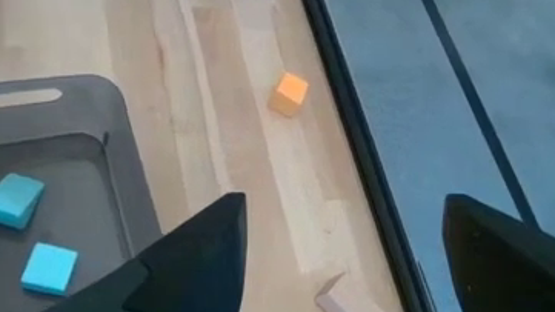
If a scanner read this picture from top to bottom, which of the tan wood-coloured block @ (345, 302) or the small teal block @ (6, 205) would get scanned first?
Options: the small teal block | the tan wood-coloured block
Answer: the small teal block
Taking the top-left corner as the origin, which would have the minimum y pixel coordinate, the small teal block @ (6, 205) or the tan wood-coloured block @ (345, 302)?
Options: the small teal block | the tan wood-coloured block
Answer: the small teal block
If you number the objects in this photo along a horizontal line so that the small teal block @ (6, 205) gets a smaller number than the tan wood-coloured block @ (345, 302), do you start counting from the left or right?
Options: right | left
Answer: left
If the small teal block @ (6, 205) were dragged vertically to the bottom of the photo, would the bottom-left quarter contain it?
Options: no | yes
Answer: yes
